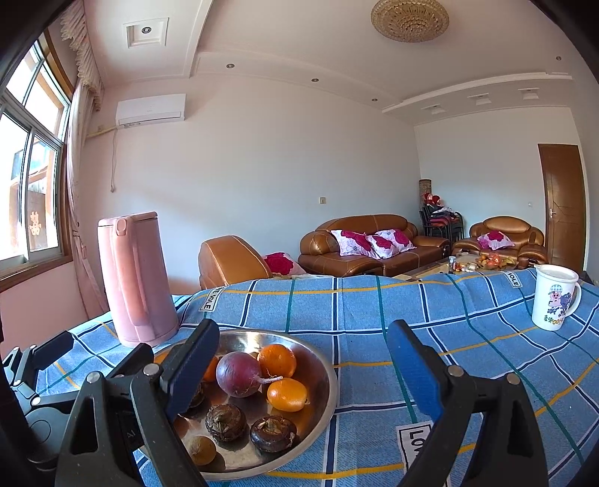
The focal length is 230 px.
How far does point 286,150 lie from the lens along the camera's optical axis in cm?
264.8

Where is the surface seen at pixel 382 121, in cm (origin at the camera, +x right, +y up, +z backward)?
(145.7, 246.4, -344.6)

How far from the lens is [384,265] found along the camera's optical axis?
2.28 meters

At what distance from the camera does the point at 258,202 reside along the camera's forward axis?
2552mm

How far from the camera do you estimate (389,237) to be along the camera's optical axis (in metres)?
2.83

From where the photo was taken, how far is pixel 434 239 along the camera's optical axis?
10.224 feet

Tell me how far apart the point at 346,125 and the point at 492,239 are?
2762 mm

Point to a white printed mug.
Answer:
(554, 300)

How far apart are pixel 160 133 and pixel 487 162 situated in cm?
488.5

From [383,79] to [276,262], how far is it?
2.99m

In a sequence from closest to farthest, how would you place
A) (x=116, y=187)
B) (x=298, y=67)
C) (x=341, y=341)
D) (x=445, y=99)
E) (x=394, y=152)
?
(x=341, y=341) < (x=116, y=187) < (x=298, y=67) < (x=445, y=99) < (x=394, y=152)

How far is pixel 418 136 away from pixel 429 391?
5199 mm

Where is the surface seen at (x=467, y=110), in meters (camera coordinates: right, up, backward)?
(3.002, 2.682, -2.701)

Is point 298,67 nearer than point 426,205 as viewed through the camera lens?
Yes

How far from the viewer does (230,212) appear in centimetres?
240.3

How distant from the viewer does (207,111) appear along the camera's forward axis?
6.821ft

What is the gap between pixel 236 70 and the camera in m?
2.06

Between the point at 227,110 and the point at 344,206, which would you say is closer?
the point at 227,110

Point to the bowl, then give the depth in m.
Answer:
[330, 378], 0.204 m

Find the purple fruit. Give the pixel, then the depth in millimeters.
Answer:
[238,374], 208 millimeters
